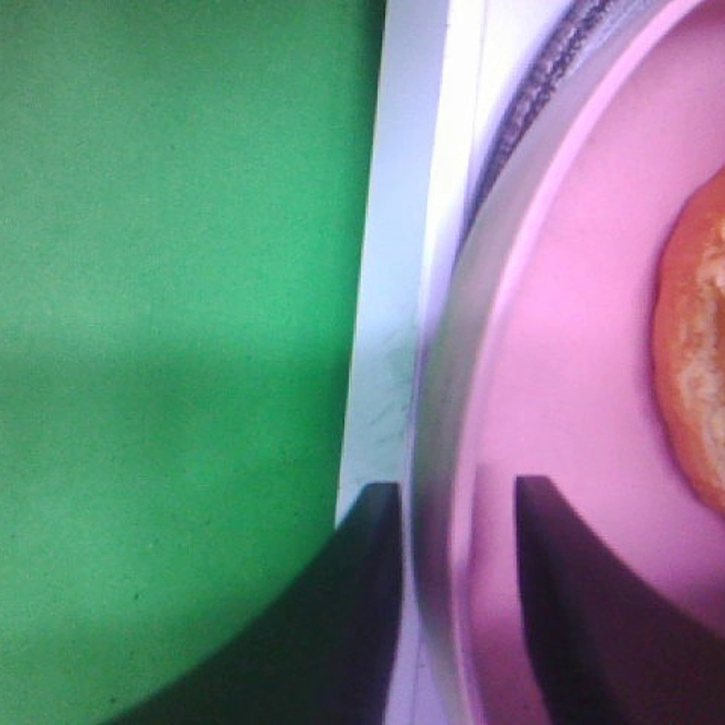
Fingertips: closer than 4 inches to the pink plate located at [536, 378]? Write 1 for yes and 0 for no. 1
